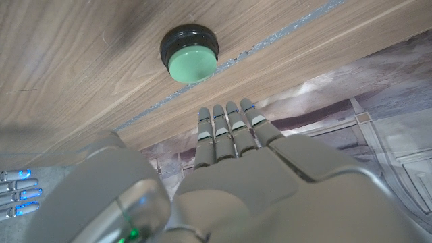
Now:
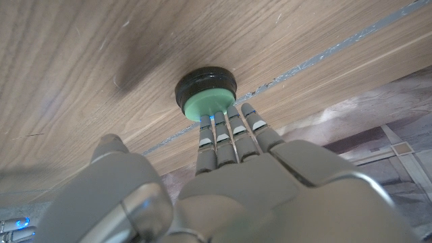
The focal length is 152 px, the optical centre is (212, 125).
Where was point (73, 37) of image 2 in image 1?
out of view
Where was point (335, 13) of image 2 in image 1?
out of view
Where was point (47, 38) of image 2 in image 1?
out of view
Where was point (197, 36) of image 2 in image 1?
out of view
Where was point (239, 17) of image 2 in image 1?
out of view
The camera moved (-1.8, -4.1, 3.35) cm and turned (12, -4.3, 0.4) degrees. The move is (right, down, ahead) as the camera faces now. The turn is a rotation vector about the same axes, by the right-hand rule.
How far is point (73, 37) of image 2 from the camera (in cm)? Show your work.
Same point in image 1: out of view, so can't triangulate
Depth by eye ≈ 9.8 cm
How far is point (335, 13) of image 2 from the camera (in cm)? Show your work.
Same point in image 1: out of view, so can't triangulate
Depth by eye ≈ 12.4 cm
